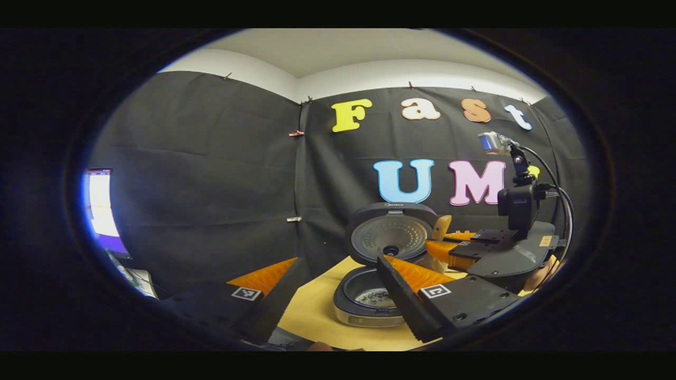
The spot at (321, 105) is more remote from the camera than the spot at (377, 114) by 7 inches.
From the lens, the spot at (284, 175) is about 43 inches away.
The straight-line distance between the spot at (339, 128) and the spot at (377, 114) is 11 inches.
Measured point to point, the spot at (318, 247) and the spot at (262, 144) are 34 inches apart.
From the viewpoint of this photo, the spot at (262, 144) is 37 inches away.
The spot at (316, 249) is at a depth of 44 inches.
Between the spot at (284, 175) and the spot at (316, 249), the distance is 25 inches.
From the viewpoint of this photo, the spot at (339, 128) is 42 inches away.
